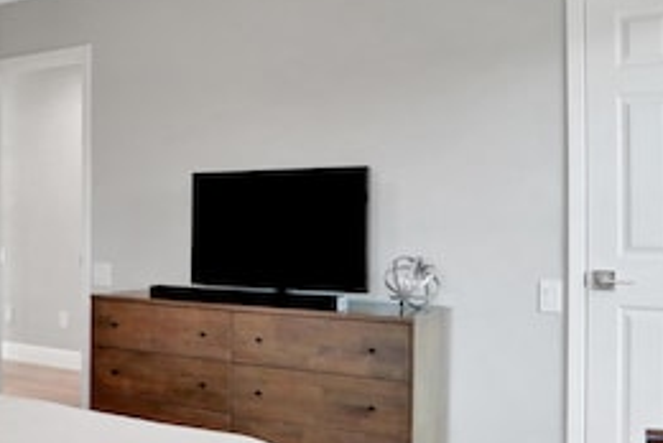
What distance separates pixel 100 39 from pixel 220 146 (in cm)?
105

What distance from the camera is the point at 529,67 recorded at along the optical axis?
365 centimetres

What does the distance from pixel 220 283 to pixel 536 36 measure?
72.0 inches

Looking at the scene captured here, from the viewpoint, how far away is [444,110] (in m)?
3.78

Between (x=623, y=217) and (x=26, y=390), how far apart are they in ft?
13.6

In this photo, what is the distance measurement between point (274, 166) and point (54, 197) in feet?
10.5

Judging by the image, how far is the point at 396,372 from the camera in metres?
3.33

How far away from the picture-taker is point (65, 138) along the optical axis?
6.54 meters

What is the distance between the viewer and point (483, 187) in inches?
146

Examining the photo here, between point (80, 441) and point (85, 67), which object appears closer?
point (80, 441)

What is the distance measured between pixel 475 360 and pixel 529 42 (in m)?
1.37

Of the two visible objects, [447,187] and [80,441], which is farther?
[447,187]

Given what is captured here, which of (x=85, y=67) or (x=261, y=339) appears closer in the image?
(x=261, y=339)

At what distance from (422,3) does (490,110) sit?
584mm

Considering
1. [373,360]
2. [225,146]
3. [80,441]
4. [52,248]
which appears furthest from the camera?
[52,248]

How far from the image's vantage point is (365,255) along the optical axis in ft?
12.6

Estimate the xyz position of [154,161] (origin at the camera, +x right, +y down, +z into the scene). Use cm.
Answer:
(-98, -33, 444)

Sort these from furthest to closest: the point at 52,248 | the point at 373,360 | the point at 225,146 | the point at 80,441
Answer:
the point at 52,248
the point at 225,146
the point at 373,360
the point at 80,441

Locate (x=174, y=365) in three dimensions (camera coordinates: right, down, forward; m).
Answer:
(-0.74, 0.67, 3.77)

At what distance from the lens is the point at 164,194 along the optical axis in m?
4.42

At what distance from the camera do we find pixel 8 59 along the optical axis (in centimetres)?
488

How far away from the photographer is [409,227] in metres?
3.83

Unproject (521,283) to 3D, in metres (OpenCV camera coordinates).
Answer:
(0.77, 0.26, 3.65)
